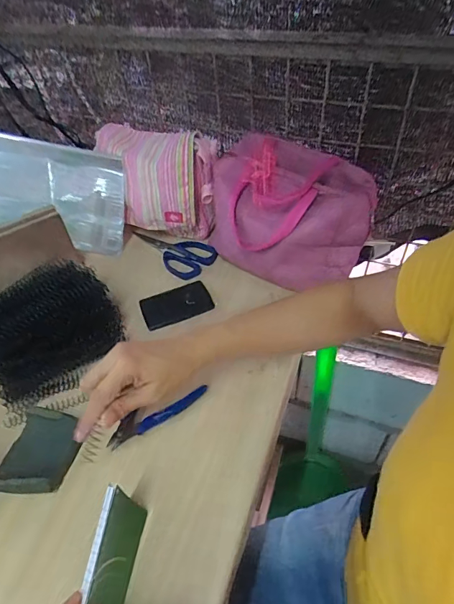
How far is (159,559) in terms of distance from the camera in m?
0.377

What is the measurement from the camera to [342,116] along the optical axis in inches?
25.10

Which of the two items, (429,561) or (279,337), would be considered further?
(279,337)

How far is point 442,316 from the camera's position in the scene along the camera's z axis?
0.304 metres

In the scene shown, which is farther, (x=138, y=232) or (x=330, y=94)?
(x=138, y=232)

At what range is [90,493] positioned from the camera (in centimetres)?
42.7

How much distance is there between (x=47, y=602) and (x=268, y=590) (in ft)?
0.956

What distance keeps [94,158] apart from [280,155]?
0.998 ft

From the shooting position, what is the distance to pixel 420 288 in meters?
0.330

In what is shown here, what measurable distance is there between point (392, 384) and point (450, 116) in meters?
0.632

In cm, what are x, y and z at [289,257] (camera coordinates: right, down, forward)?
(9.1, -6.5, 59.0)

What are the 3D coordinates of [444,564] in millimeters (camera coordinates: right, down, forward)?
(121, 146, 223)

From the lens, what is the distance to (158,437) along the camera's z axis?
1.520 ft

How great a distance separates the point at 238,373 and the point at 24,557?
29.6 centimetres

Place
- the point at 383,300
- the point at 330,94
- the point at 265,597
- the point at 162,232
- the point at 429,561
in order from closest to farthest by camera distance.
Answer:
the point at 429,561, the point at 383,300, the point at 265,597, the point at 330,94, the point at 162,232

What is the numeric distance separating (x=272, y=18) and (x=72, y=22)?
31.4 cm

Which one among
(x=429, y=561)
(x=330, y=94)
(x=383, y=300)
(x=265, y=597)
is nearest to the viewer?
(x=429, y=561)

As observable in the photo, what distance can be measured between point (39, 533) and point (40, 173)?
558mm

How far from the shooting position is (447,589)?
0.217 meters

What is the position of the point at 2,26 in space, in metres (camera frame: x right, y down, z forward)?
(-0.381, -0.468, 0.682)

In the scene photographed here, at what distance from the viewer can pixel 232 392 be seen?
1.655ft

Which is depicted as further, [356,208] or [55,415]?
[356,208]

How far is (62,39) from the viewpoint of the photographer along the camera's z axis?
0.655 m
